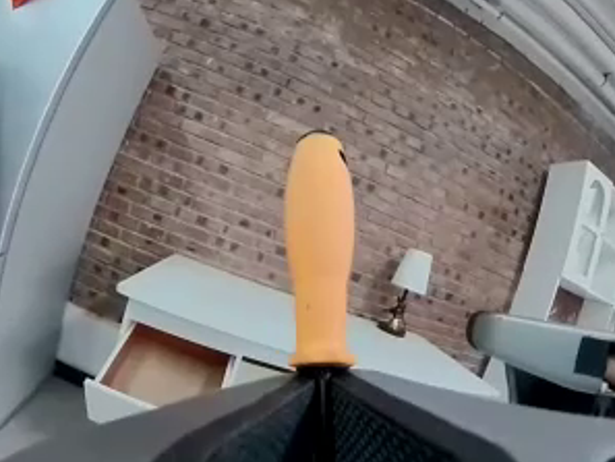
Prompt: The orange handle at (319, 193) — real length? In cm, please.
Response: approx. 8.7 cm

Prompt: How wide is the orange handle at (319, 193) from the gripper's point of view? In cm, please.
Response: approx. 2.4 cm

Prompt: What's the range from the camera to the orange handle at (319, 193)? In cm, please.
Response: approx. 11.4 cm

